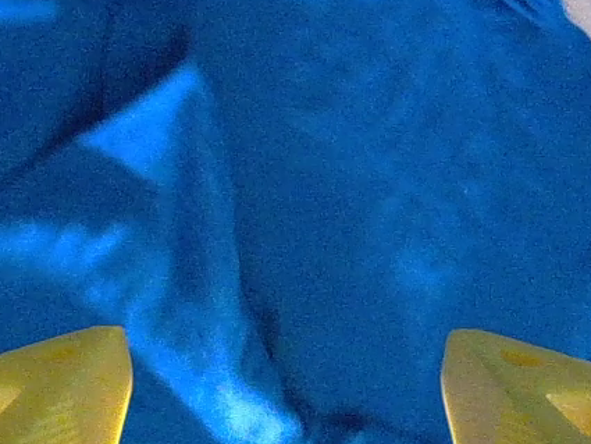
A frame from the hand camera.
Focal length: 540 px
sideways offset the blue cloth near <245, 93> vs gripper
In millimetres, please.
16 millimetres left.
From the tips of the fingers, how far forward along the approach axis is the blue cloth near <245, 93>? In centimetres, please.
Approximately 12.5 centimetres.
